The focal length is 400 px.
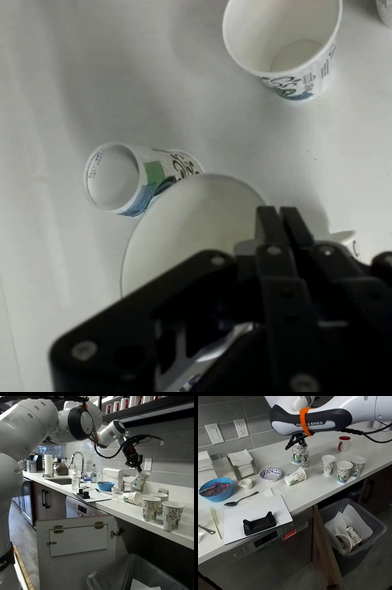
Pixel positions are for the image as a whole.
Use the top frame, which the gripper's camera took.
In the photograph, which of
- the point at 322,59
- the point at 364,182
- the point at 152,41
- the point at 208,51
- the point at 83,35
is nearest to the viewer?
the point at 322,59

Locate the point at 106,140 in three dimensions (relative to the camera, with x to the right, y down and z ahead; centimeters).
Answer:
(-10.8, -6.7, 48.3)

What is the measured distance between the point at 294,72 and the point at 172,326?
241 millimetres

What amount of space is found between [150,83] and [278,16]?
0.521 feet

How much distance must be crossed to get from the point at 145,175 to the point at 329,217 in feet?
0.58

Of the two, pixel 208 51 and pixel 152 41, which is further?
pixel 152 41

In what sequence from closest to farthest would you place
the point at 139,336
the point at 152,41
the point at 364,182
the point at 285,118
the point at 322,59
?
the point at 139,336 → the point at 322,59 → the point at 364,182 → the point at 285,118 → the point at 152,41

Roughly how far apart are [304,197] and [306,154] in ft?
0.14

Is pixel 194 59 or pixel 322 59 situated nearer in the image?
pixel 322 59

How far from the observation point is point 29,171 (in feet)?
1.73

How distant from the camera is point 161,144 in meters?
0.45

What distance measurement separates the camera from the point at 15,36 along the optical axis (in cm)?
55.5

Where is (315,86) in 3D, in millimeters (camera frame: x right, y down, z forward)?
(107, -98, 355)

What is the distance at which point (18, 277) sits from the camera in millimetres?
522

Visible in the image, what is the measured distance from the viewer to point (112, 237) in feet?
1.54

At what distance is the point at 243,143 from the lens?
1.360 ft

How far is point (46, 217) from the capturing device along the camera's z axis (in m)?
0.51

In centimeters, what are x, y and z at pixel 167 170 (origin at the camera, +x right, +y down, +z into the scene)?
(-2.6, -2.4, 36.7)

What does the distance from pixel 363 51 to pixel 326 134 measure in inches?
3.35

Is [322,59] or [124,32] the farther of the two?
[124,32]

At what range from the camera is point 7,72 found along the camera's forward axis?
0.56m

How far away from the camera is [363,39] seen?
376mm

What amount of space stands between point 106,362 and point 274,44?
1.265 feet
